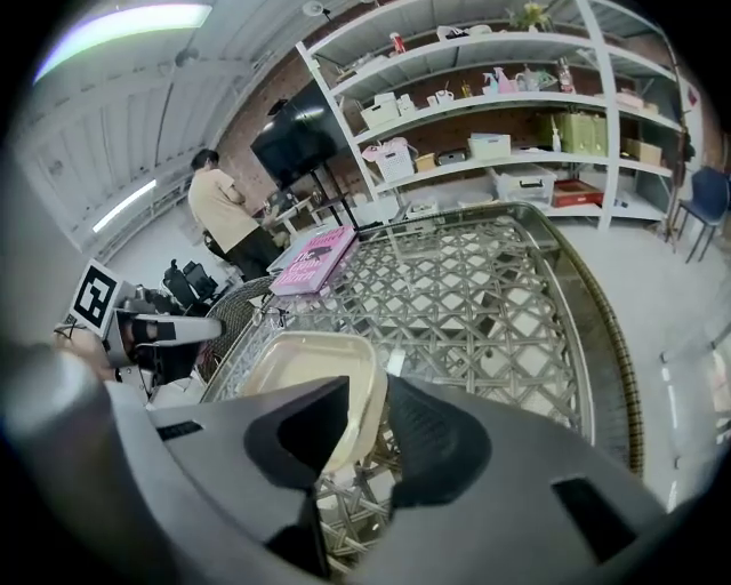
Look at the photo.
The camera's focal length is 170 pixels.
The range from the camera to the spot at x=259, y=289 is 28 in.
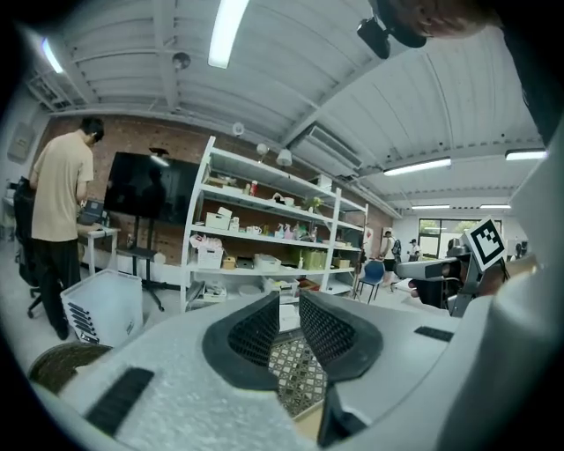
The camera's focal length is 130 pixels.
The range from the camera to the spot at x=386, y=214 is 184 in.
